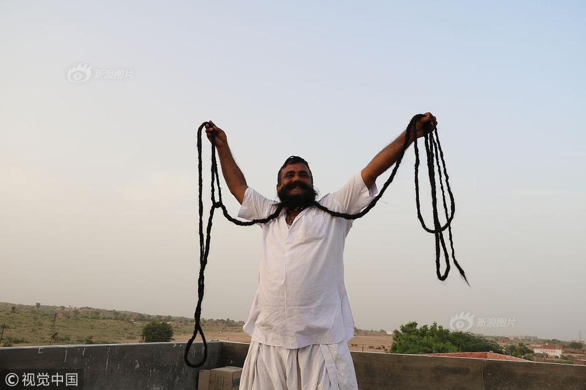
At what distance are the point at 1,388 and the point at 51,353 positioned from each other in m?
0.41

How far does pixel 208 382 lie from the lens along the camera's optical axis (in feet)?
16.1

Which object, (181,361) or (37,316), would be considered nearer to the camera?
(181,361)

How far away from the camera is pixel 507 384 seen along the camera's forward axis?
178 inches

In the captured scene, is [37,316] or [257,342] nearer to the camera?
[257,342]

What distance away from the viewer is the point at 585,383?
14.0 feet

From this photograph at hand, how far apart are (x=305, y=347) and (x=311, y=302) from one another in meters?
0.21

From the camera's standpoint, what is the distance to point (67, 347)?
3691 millimetres

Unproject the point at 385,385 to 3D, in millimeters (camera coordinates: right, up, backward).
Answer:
(968, -2008, -4922)

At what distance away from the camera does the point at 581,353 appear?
35.8m

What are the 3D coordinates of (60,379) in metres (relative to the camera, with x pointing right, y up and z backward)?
(-1.78, -1.42, -3.60)

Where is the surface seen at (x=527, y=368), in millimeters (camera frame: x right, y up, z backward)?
(2237, -1657, -4480)

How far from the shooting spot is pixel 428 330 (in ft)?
74.4

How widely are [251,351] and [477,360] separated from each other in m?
3.25

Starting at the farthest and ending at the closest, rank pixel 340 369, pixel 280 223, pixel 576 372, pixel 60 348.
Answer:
pixel 576 372, pixel 60 348, pixel 280 223, pixel 340 369

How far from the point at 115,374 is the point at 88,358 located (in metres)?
0.34

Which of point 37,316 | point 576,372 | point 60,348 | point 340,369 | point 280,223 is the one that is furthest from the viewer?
point 37,316

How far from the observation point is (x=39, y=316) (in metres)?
41.0

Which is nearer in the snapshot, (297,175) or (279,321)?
(279,321)

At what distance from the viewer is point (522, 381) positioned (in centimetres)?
448

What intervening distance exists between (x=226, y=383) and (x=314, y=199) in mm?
3002

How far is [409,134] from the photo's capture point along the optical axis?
237 cm

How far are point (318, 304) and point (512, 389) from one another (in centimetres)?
333
